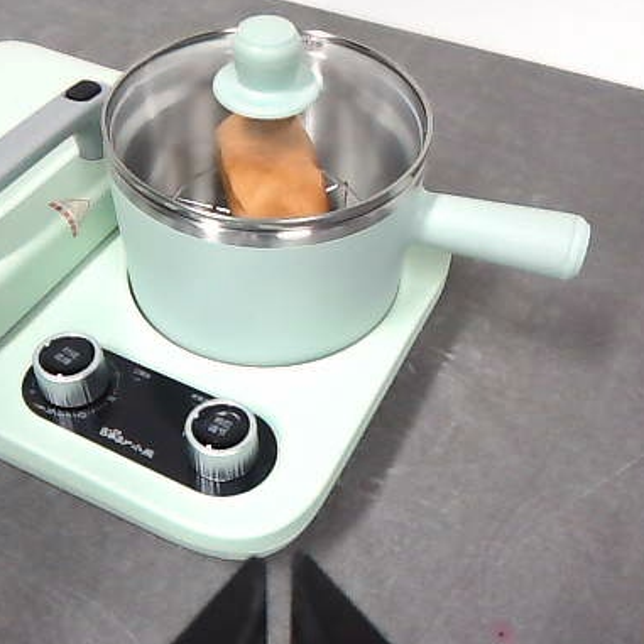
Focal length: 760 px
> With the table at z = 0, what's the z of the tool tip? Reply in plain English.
To bring its tips level with the table, the hand must descend 0.236 m.
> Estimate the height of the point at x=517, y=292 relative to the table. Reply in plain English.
The point at x=517, y=292 is 0.000 m above the table.
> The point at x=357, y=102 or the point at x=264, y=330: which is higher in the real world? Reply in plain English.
Of the point at x=357, y=102 and the point at x=264, y=330, the point at x=357, y=102 is higher.
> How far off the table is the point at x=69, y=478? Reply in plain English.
The point at x=69, y=478 is 0.046 m above the table.
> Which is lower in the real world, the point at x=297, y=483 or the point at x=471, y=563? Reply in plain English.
Of the point at x=297, y=483 and the point at x=471, y=563, the point at x=471, y=563 is lower.
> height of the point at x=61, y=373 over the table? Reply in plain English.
Relative to the table, the height of the point at x=61, y=373 is 0.073 m.
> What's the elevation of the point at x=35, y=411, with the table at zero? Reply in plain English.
Relative to the table, the height of the point at x=35, y=411 is 0.057 m.
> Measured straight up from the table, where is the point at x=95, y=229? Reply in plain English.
Measured up from the table, the point at x=95, y=229 is at 0.070 m.
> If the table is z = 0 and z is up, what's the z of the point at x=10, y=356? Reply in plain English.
Measured up from the table, the point at x=10, y=356 is at 0.056 m.
